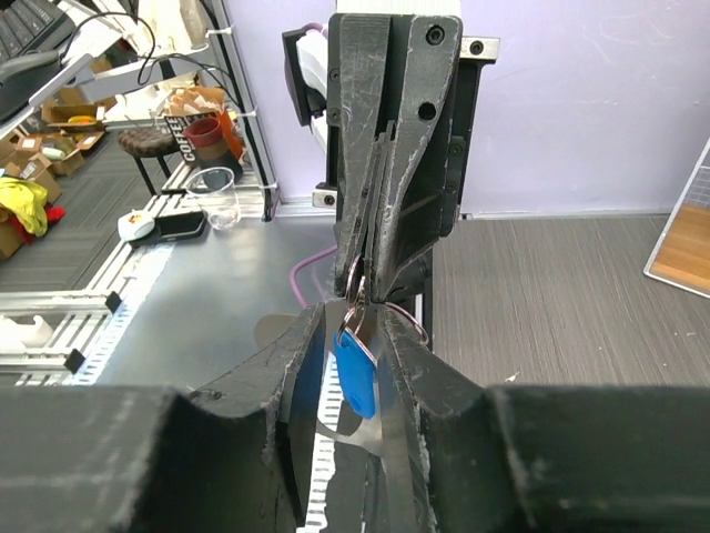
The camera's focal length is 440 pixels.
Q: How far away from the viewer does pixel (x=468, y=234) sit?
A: approx. 0.747 metres
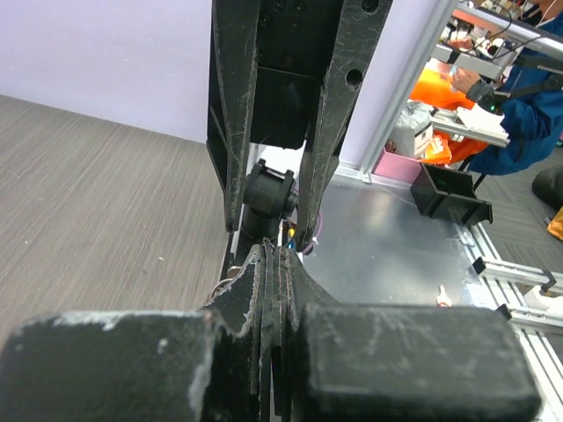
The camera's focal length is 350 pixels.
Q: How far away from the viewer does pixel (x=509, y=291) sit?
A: approx. 0.680 metres
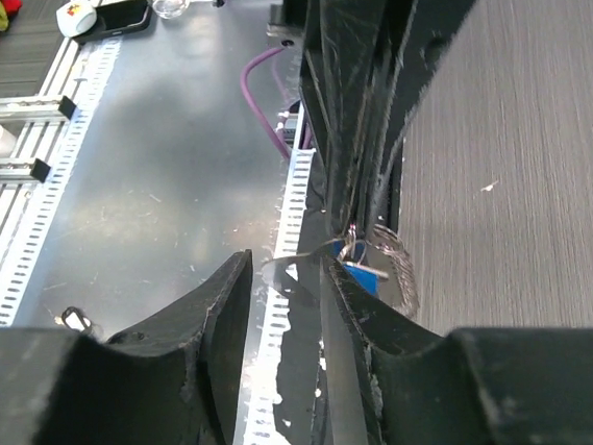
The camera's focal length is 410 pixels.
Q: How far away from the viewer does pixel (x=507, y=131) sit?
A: approx. 0.491 metres
